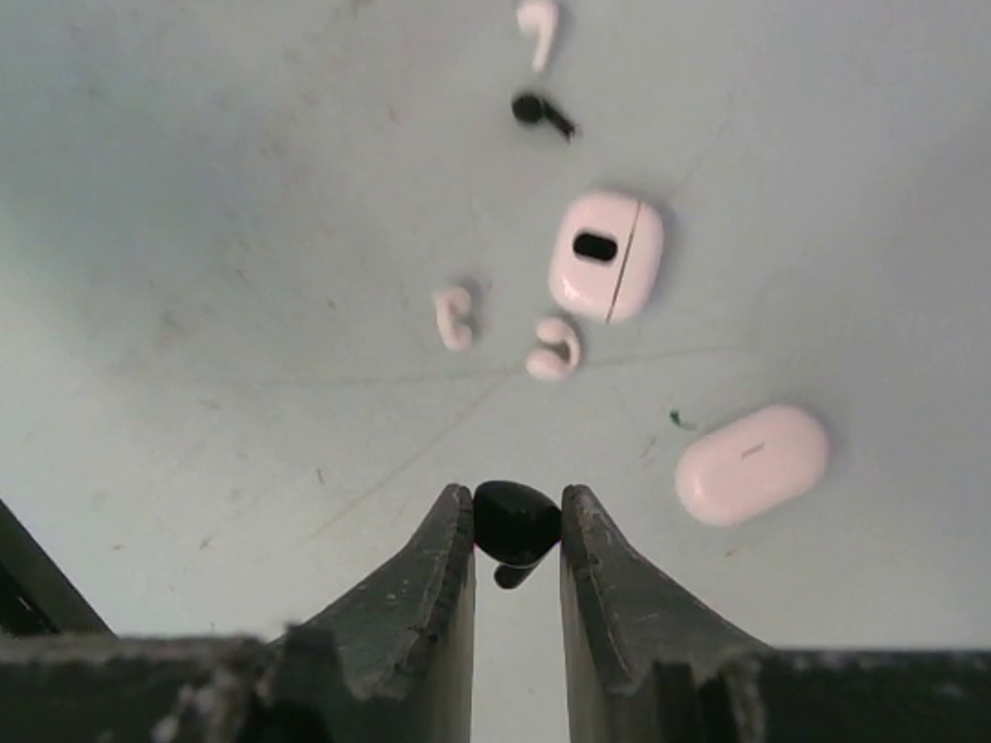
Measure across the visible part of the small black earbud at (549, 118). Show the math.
True span ~ 3.2 cm
Opposite edges: (512, 100), (576, 132)
Span in the image = sqrt((576 - 512)**2 + (132 - 100)**2) = 72 px
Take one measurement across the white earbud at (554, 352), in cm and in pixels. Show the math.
True span ~ 2.8 cm
Opposite edges: (554, 318), (554, 380)
Span in the image = 380 - 318 = 62 px
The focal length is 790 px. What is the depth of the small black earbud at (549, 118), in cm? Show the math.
Distance from the camera = focal length * true span / span in the image = 790 * 3.2 / 72 = 35.1 cm
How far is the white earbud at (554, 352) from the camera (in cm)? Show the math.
Distance from the camera = focal length * true span / span in the image = 790 * 2.8 / 62 = 35.7 cm
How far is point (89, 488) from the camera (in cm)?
34.7
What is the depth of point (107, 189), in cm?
35.0
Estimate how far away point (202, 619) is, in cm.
34.6
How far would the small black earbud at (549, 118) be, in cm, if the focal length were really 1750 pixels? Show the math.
Distance from the camera = focal length * true span / span in the image = 1750 * 3.2 / 72 = 77.8 cm
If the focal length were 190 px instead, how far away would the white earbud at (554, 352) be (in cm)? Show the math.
Distance from the camera = focal length * true span / span in the image = 190 * 2.8 / 62 = 8.6 cm
